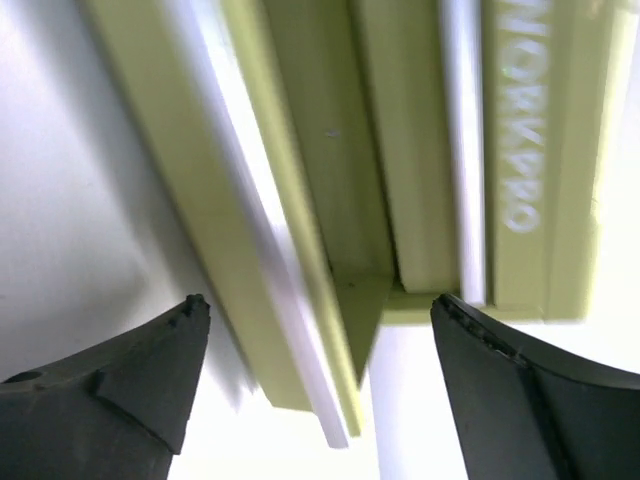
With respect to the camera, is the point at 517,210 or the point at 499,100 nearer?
the point at 499,100

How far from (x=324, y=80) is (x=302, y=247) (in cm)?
12.3

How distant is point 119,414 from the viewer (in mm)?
83

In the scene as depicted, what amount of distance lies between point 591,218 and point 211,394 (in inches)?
9.11

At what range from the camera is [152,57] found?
13.2cm

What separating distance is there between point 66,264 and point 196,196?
52 mm

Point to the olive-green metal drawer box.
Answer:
[400,150]

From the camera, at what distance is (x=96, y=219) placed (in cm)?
13.8

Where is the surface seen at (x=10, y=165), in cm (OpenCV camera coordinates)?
(-9.0, -2.2, 11.1)

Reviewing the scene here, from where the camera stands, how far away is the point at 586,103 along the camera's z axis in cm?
19.6

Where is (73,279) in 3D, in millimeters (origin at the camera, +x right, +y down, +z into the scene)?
(-82, 12, 127)

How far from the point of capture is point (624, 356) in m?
0.507

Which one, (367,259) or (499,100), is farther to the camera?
(367,259)

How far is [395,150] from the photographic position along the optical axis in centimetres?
23.7

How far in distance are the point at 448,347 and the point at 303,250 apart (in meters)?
0.061

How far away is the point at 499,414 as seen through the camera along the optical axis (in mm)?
93

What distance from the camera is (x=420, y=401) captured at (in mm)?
577

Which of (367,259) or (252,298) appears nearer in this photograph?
(252,298)
